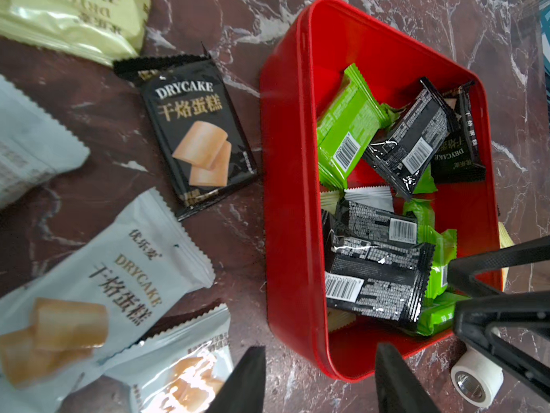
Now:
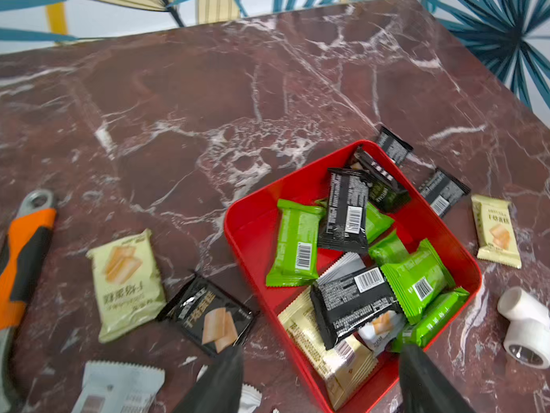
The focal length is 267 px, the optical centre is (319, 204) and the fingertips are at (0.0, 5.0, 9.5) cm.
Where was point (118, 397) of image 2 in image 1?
out of view
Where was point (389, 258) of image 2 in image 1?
[423, 223]
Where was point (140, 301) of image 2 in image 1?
[99, 16]
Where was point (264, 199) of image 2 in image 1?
[336, 47]
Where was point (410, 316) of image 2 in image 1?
[426, 296]
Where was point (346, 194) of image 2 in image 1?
[426, 123]
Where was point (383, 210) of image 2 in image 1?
[433, 171]
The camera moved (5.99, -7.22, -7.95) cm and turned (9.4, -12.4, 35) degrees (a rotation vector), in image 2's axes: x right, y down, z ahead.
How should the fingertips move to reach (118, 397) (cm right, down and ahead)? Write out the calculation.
Same point in image 1: out of view, so can't triangulate
Depth ≈ 19.5 cm
Right of the camera ≈ -14.7 cm
Down from the camera ≈ 13.2 cm
Offset = (right, down, depth) - fingertips = (-14.7, 13.2, 19.5) - (0.0, 5.0, 9.5) = (-14.7, 8.2, 10.0) cm
Between the fingers? no
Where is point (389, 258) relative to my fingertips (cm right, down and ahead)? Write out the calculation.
Same point in image 1: (423, 223)
Lens distortion: small
Without the rotation = (423, 223) rotated by (-9.4, 12.4, -35) degrees = (499, 180)
Disparity in x = 499 - 389 = 110 px
Pixels from centre = 499 - 319 = 180 px
Depth = (focal length × move right - pixels from centre × move ahead) / disparity = (267 × 5.99 - 180 × (-7.95)) / 110 = (1599.33 - (-1431)) / 110 = 3030.33 / 110 = 27.5 cm
Right of the camera ≈ 7.3 cm
Down from the camera ≈ 5.2 cm
Offset = (right, down, depth) - fingertips = (7.3, 5.2, 27.5) - (0.0, 5.0, 9.5) = (7.3, 0.2, 18.0) cm
Between the fingers? no
